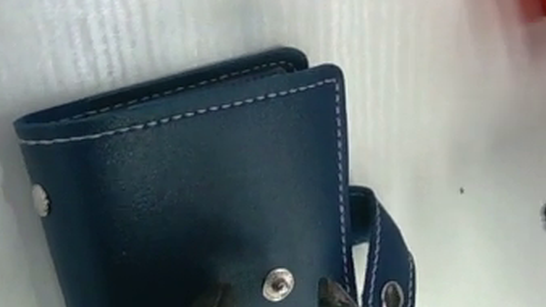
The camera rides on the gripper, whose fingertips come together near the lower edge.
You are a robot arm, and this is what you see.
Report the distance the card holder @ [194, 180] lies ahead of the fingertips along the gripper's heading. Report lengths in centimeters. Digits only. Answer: 1.2
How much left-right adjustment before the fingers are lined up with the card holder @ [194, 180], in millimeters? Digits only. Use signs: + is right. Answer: -17
